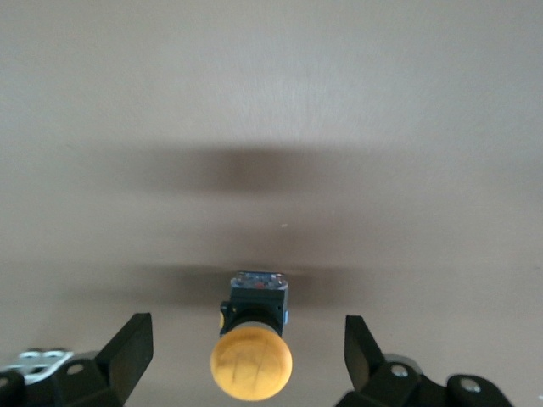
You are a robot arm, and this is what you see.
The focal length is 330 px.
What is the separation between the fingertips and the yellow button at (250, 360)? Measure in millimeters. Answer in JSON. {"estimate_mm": 20}
